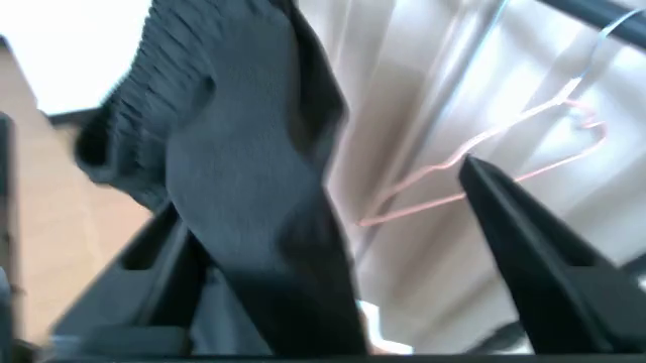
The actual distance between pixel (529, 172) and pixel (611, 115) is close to 0.149 meters.
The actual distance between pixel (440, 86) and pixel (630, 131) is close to 0.314 meters.
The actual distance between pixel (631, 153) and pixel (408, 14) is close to 0.467 meters.
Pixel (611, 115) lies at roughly 0.459 meters from the camera.
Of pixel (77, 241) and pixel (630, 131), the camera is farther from pixel (77, 241).
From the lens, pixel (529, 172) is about 0.578 meters away.
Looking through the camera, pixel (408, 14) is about 0.687 meters away.
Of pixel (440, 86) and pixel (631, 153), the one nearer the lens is pixel (631, 153).
